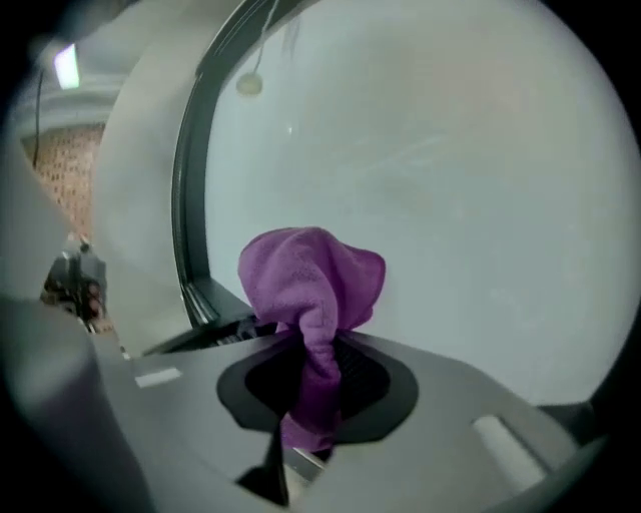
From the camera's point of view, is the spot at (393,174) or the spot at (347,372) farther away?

the spot at (393,174)

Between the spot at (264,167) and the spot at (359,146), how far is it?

5.7 in

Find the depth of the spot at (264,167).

7.8 in

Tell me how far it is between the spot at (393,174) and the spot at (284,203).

5.1 in

